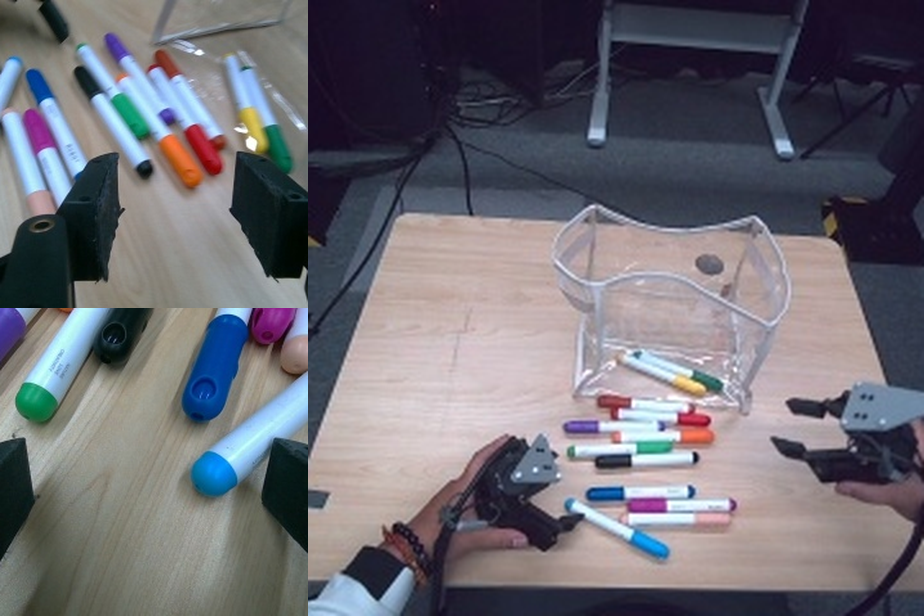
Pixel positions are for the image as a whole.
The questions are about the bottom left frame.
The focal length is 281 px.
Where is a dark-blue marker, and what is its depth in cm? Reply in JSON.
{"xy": [215, 367], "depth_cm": 10.3}
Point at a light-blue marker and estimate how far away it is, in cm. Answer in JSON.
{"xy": [281, 415], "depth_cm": 9.9}
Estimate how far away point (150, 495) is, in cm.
10.0
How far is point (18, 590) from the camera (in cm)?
8.7
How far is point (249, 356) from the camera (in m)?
0.128
